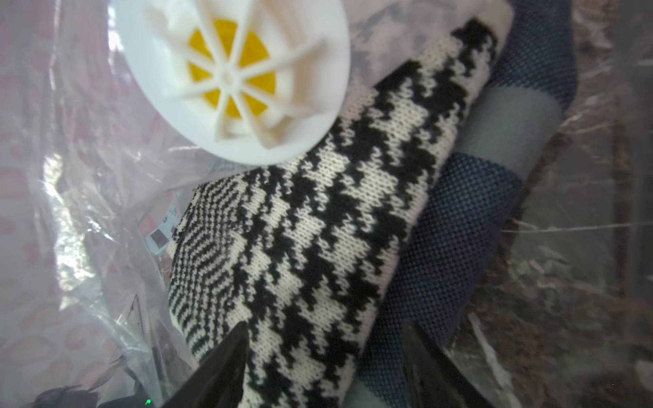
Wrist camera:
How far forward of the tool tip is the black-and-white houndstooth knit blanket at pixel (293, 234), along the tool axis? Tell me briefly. Something like 2.7 cm.
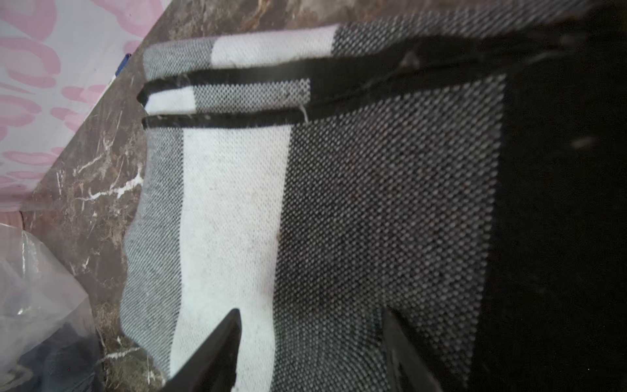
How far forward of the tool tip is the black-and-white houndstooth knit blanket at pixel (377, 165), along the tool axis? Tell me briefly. Something like 2.5 cm.
